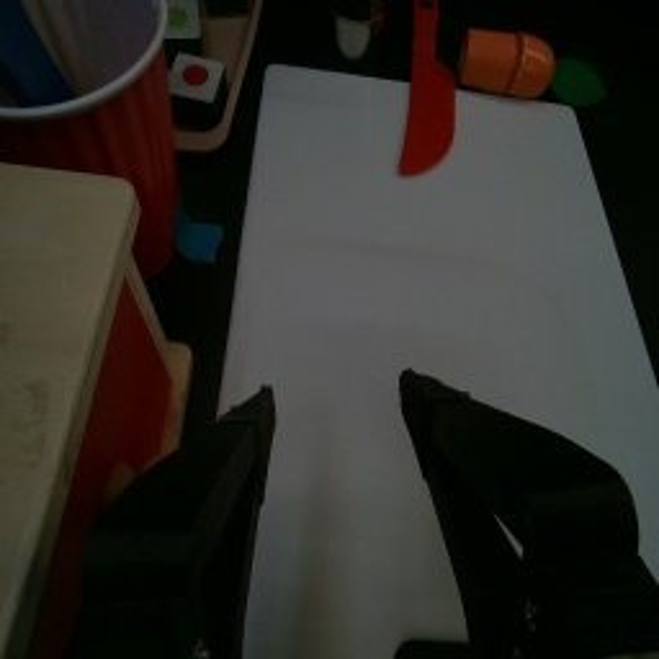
How far does the point at 338,21 sit from the point at 361,613? Use cm.
Answer: 32.2 cm
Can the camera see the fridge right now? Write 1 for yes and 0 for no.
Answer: 0
Where in the image do you see the white board, and how far from the camera (in cm)?
Answer: 413,284, 25.8 cm
How distant is the point at 317,544 from the point at 29,480? Use cm.
Answer: 12.9 cm
